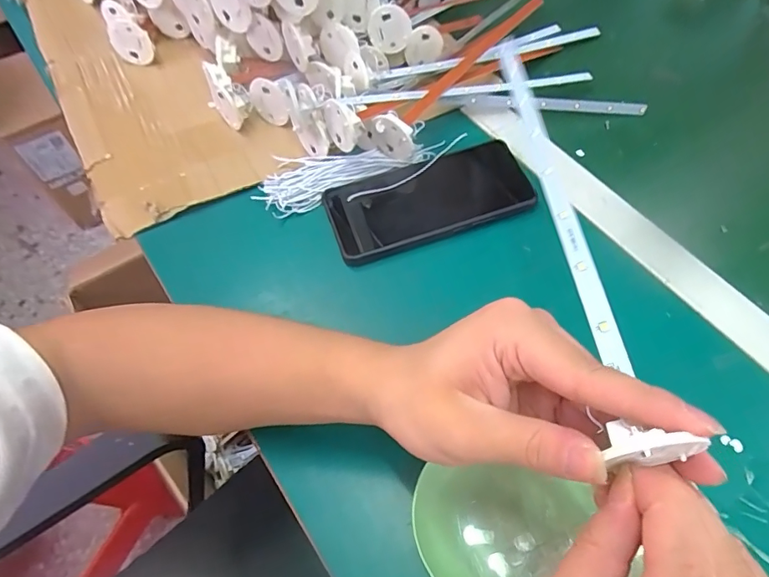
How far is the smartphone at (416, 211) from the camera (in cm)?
37.7
